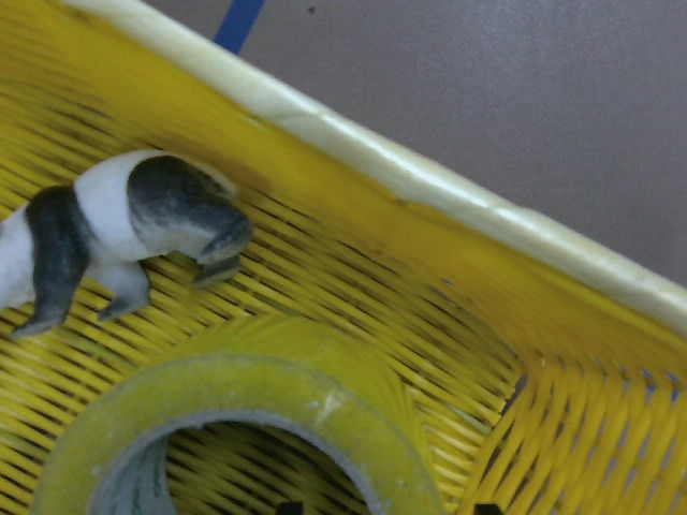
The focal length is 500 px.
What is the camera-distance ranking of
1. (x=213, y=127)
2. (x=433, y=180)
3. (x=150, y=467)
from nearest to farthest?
(x=433, y=180)
(x=213, y=127)
(x=150, y=467)

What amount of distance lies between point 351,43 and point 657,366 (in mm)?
139

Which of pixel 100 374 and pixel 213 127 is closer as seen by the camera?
pixel 213 127

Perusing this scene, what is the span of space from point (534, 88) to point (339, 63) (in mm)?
70

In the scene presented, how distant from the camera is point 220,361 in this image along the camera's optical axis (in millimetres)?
124

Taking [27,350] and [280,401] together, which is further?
[27,350]

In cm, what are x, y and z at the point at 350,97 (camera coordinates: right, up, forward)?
(0.2, 5.7, 17.7)

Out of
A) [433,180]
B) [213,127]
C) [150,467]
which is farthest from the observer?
[150,467]

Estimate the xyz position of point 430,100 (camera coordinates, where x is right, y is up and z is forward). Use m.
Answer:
(0.031, 0.056, 0.177)

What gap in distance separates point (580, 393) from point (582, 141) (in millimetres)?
89

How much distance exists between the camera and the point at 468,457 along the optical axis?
0.583 feet

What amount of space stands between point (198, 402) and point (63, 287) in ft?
0.179

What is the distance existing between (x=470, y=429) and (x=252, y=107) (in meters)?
0.133

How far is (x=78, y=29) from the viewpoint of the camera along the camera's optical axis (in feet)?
0.391

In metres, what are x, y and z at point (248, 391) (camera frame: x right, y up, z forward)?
(-0.024, -0.034, 0.124)

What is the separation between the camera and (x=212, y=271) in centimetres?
16.5

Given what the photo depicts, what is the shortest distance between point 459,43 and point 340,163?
9.4 centimetres

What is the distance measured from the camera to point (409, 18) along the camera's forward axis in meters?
0.175

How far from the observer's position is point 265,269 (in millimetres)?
173

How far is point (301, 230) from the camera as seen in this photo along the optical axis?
0.564ft

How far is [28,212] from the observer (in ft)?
0.483

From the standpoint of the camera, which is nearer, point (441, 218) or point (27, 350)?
point (441, 218)

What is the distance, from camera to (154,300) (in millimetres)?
175
